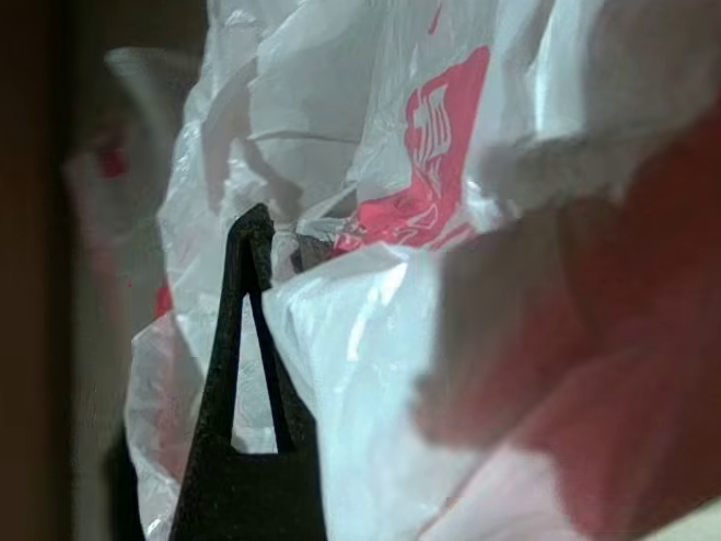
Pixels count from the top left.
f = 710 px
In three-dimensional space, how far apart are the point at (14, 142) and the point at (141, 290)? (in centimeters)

29.2cm.

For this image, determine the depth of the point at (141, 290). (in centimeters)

92.6cm.

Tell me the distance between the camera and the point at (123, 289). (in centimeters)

94.0cm.

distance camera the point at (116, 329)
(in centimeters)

94.5cm.

